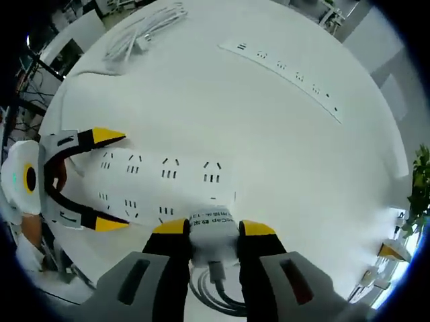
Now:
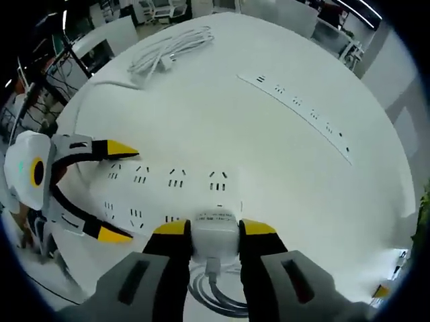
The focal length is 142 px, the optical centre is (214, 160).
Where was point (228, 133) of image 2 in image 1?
[217, 101]
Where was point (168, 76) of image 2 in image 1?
[147, 57]
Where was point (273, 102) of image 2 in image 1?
[258, 68]
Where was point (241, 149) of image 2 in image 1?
[232, 115]
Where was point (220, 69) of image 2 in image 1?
[199, 41]
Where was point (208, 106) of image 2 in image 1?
[192, 78]
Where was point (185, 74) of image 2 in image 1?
[163, 51]
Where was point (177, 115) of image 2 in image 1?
[162, 92]
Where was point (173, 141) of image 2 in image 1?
[162, 119]
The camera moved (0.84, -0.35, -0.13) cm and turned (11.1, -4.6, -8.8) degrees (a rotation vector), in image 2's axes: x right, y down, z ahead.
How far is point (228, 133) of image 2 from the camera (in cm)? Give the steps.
In image 1: (217, 101)
Lens distortion: small
With the camera's turn undone = (217, 101) rotated by (-11.1, 4.6, 8.8) degrees = (234, 133)
Parallax in x = 234 - 228 = 6 px, too small to triangulate
Depth ≈ 19.6 cm
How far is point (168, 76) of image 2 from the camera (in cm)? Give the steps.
In image 1: (147, 57)
Lens distortion: too large to triangulate
Depth ≈ 23.9 cm
